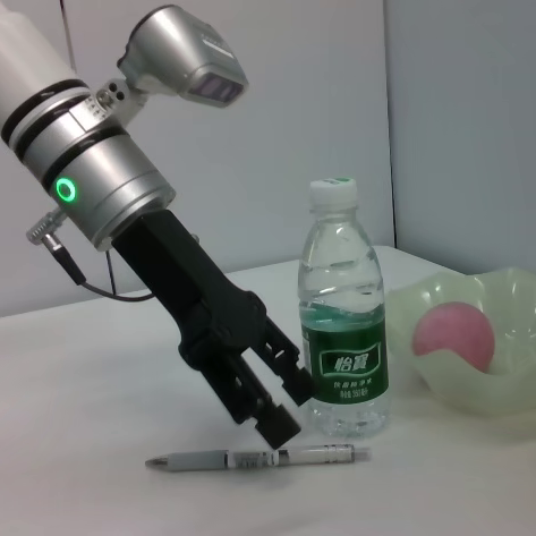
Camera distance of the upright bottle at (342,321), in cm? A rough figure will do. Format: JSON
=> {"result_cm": 46}
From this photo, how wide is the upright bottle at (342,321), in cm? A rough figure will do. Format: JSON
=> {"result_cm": 6}
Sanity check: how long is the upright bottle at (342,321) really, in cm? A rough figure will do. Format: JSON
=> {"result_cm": 18}
